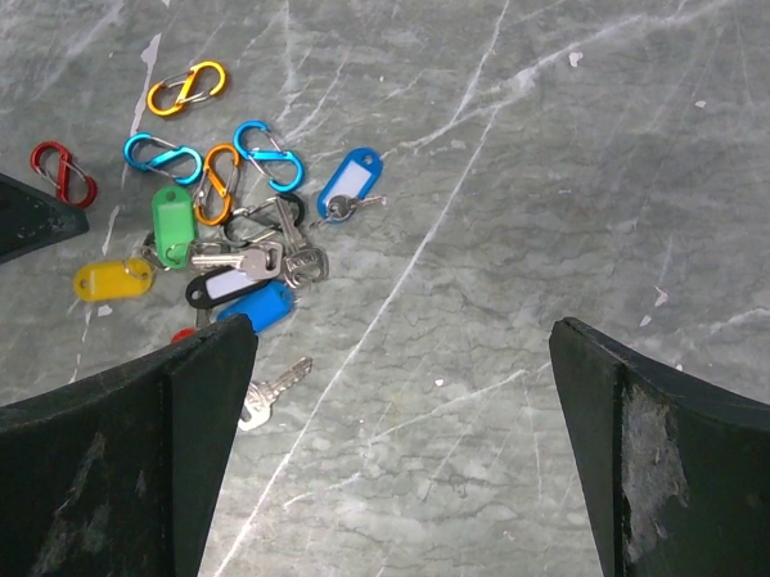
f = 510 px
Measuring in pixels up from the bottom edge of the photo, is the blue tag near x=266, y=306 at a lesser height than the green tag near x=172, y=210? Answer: yes
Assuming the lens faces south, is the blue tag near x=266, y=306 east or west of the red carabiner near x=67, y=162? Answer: west
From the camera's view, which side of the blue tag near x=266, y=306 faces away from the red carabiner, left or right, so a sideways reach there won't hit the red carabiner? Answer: right
